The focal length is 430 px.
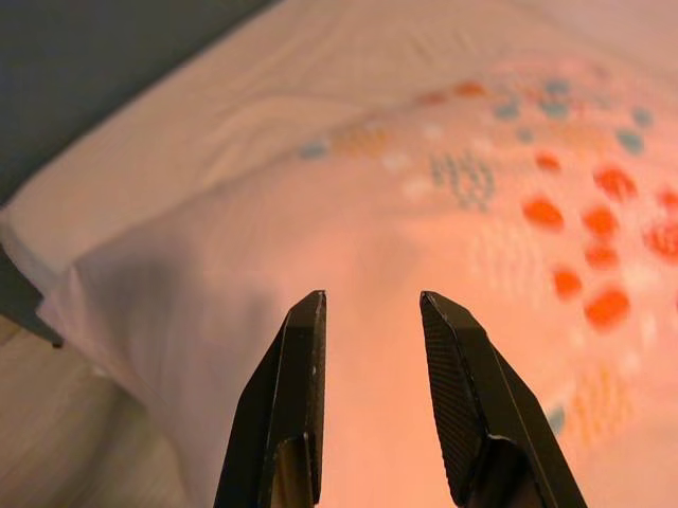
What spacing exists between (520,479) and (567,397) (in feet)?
0.740

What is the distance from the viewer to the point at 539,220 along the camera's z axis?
28.1cm

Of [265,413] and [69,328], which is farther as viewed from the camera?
[69,328]

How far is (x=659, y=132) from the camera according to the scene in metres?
0.363

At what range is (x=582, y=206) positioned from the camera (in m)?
0.295

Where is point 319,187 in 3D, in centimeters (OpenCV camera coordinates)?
(-1.2, -4.3, 29.2)

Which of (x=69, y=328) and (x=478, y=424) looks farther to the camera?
(x=69, y=328)

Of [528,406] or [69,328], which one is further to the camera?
[69,328]

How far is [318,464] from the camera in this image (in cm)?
7.7

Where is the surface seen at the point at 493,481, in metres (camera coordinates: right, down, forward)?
(0.027, 0.039, 0.073)

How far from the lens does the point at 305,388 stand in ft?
0.251

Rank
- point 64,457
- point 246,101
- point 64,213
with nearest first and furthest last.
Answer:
point 64,213 < point 246,101 < point 64,457

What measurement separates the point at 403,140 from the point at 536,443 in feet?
0.906

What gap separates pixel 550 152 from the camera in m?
0.320

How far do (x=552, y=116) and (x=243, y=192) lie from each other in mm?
257

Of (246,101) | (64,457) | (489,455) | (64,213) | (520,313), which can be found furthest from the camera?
(64,457)

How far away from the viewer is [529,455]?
0.066m

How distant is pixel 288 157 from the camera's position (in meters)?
0.320

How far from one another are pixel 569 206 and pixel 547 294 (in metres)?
0.071

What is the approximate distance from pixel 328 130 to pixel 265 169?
0.063 m

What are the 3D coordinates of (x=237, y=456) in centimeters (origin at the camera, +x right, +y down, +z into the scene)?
(-1.5, 3.2, 6.7)

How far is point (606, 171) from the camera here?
319 millimetres

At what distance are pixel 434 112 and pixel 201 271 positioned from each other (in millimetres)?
219
